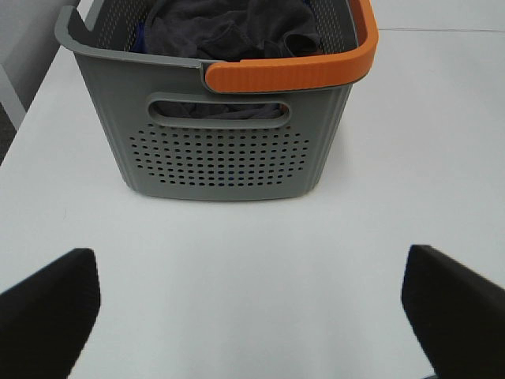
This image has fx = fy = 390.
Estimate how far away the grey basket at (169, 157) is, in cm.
37.0
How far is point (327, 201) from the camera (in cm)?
44.7
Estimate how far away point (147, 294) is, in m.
0.37
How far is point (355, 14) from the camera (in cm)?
37.1
